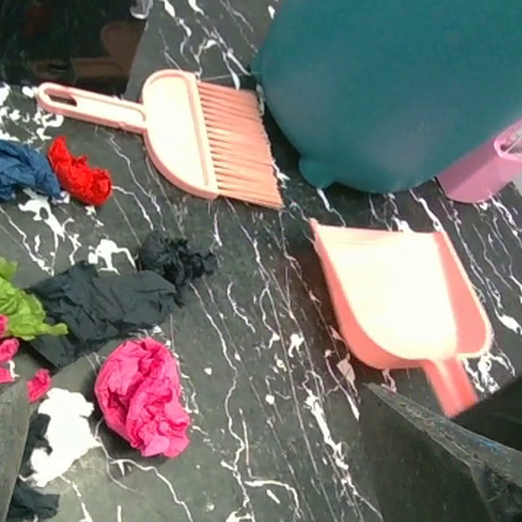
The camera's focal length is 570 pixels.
Panning which way, right or left, would bring the pink plastic dustpan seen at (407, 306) through the centre of the view before it exits?
A) left
B) right
B) right
If I draw an arrow from the gripper to the pink plastic dustpan, does it point right or left?
A) right
B) left
A) right
